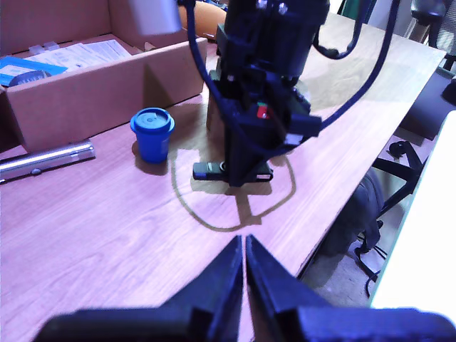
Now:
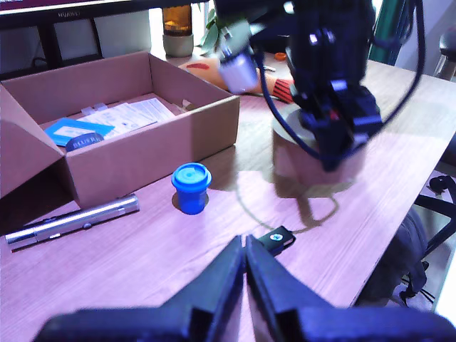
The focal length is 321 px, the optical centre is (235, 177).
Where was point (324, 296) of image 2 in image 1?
[286, 243]
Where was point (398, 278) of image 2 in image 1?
[354, 235]
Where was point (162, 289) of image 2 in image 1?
[120, 237]
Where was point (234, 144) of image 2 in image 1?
[201, 93]
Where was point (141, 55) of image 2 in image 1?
out of view
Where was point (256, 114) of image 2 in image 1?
hidden
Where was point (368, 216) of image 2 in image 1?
[332, 170]
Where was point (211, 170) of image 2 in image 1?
[175, 118]
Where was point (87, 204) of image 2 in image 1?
[35, 149]
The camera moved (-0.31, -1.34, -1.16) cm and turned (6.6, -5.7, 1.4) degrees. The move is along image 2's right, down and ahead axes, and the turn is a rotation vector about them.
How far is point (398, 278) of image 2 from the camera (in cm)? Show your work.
Same point in image 1: (354, 235)
Lens distortion: small
Corrected for the turn = (354, 235) rotated by (-6.6, 5.7, -1.4) degrees = (398, 274)
Disparity in y = 274 − 278 = -4 px, too small to triangulate
Depth ≈ 104.4 cm
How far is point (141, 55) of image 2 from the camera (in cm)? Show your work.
Same point in image 1: out of view, so can't triangulate
Depth ≈ 49.1 cm
